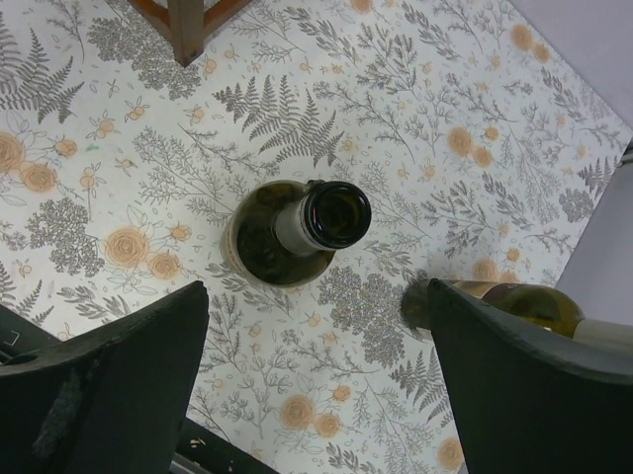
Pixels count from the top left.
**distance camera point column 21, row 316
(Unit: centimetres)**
37.0 cm

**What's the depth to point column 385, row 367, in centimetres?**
47.6 cm

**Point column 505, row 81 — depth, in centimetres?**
55.6 cm

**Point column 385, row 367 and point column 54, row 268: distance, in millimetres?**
379 mm

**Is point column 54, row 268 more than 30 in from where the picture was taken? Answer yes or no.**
No

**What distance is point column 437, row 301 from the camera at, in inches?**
5.4 in

